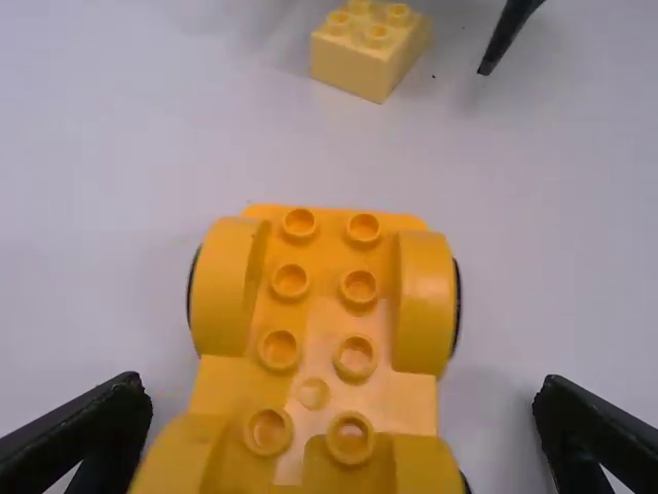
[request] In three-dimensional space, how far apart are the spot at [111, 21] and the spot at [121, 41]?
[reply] 18 millimeters
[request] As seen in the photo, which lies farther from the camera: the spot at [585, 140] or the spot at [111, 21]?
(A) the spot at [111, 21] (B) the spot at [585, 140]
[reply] A
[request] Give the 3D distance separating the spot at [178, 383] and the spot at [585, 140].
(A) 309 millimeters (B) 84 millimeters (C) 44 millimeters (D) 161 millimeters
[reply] D
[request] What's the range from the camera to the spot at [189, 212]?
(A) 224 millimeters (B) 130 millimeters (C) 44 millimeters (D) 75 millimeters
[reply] B
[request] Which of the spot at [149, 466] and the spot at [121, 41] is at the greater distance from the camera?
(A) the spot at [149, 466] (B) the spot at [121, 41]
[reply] B
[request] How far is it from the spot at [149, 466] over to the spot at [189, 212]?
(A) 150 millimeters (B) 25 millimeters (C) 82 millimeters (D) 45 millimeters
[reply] C
